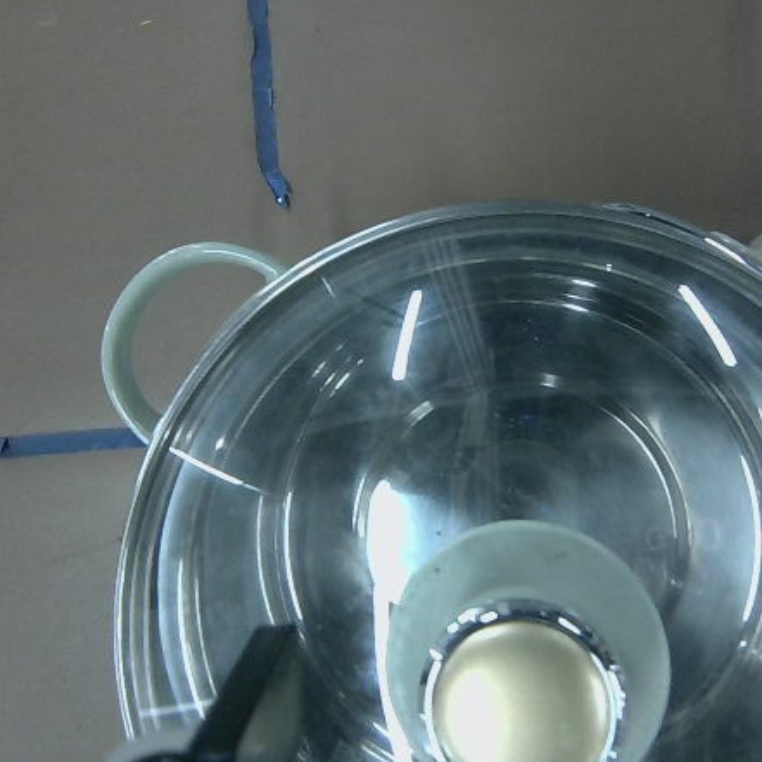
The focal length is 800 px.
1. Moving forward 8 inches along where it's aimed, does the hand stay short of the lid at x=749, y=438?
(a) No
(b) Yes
a
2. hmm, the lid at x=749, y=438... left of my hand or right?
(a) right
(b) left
a
